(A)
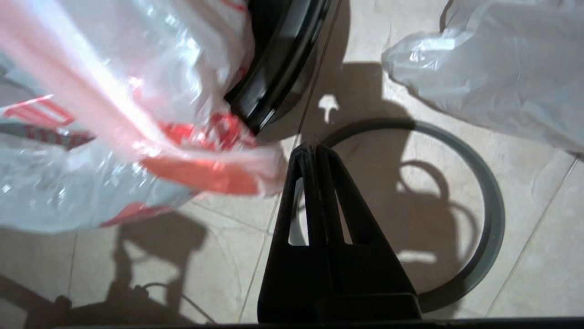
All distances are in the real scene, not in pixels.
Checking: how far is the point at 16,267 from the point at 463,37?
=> 0.768m
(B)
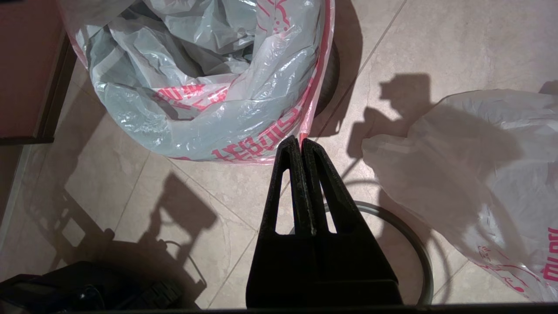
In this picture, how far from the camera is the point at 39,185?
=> 0.785m
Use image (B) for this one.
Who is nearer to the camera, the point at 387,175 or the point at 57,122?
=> The point at 387,175
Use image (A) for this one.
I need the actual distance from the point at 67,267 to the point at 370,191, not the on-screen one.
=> 0.522m
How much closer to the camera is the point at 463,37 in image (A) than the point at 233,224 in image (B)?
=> 0.297m
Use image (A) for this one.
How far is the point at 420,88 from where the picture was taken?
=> 0.306m
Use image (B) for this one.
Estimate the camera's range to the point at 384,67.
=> 0.446m
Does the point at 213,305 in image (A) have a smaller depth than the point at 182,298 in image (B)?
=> Yep
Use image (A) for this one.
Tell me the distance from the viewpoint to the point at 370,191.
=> 0.378m
